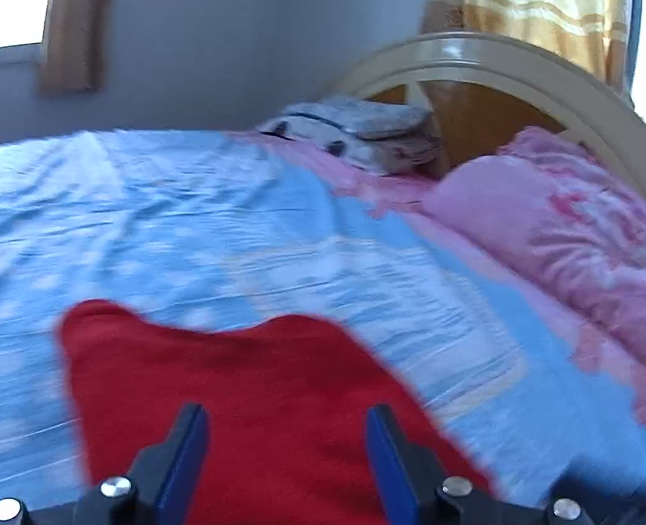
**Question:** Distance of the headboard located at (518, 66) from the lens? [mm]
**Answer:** approximately 921 millimeters

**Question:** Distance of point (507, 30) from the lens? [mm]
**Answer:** approximately 950 millimeters

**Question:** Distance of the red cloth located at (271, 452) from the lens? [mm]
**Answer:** approximately 174 millimeters

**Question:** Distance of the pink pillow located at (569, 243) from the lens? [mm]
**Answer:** approximately 583 millimeters

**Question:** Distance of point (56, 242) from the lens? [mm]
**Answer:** approximately 382 millimeters

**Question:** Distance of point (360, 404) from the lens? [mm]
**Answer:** approximately 222 millimeters

